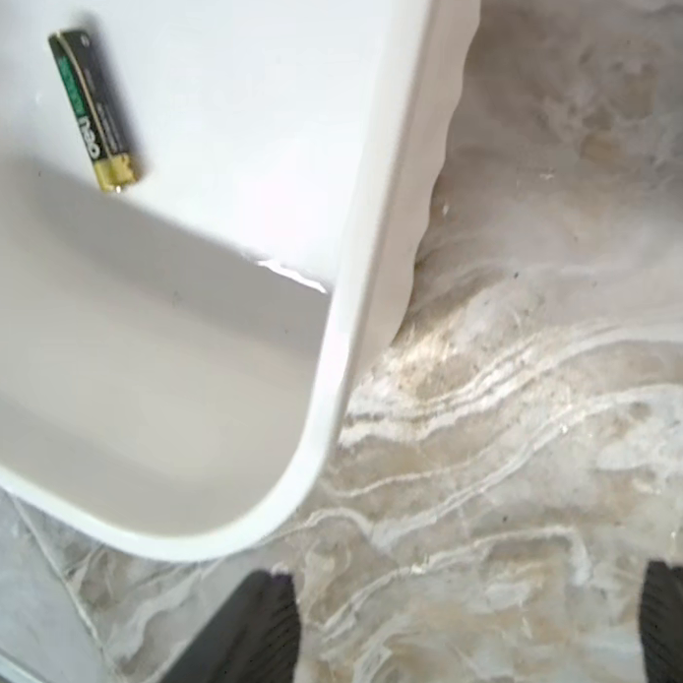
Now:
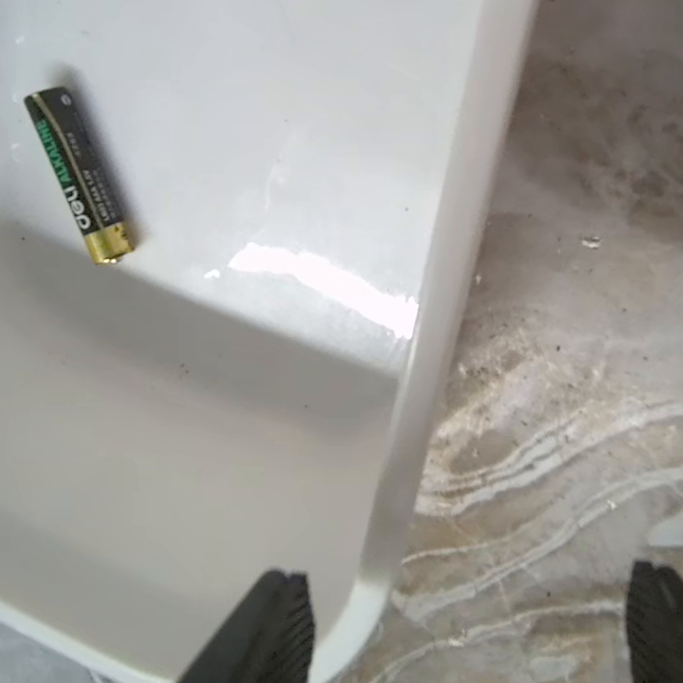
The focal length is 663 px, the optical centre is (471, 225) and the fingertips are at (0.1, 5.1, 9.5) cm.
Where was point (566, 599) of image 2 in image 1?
[521, 524]
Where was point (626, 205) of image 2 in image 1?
[577, 138]
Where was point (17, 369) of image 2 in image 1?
[24, 282]
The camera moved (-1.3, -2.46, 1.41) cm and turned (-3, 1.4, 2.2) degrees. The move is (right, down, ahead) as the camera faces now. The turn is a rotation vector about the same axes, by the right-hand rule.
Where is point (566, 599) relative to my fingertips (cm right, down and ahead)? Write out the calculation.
Match in image 1: (521, 524)
Lens distortion: small
With the camera's turn undone = (521, 524) rotated by (3, -1.4, -2.2) degrees = (514, 481)
Shift in y = 481 − 599 = -118 px
Pixels from centre = 481 − 225 = 256 px
Depth = (focal length × move down − pixels from centre × move ahead) / shift = (663 × (-2.46) − 256 × 1.41) / (-118) = (-1630.98 − 360.96) / (-118) = -1991.94 / (-118) = 16.9 cm
Right of the camera ≈ 2.4 cm
Down from the camera ≈ 8.9 cm
From the fingertips = (right, down, depth) − fingertips = (2.4, 8.9, 16.9) − (0.1, 5.1, 9.5) = (2.3, 3.8, 7.4) cm
Between the fingers? no
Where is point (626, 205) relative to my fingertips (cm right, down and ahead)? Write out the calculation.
Match in image 1: (577, 138)
Lens distortion: small
With the camera's turn undone = (577, 138) rotated by (3, -1.4, -2.2) degrees = (557, 99)
Shift in y = 99 − 205 = -106 px
Pixels from centre = 99 − 225 = -126 px
Depth = (focal length × move down − pixels from centre × move ahead) / shift = (663 × (-2.46) − (-126) × 1.41) / (-106) = (-1630.98 − (-177.66)) / (-106) = -1453.32 / (-106) = 13.7 cm
Right of the camera = (x − centre x) × depth / focal length = (626 − 471) × 13.7 / 663 = 3.2 cm
Down from the camera = (y − centre y) × depth / focal length = (205 − 225) × 13.7 / 663 = -0.4 cm
From the fingertips = (right, down, depth) − fingertips = (3.2, -0.4, 13.7) − (0.1, 5.1, 9.5) = (3.1, -5.5, 4.2) cm
Between the fingers? no
